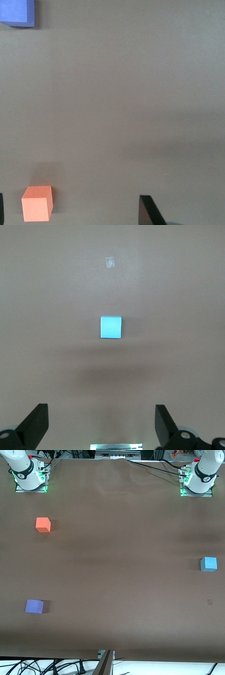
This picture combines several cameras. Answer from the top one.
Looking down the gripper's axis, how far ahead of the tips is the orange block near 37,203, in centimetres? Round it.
36
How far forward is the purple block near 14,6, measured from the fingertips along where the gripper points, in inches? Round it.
13
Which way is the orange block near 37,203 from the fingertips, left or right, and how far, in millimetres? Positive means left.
+106
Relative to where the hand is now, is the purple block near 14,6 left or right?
left
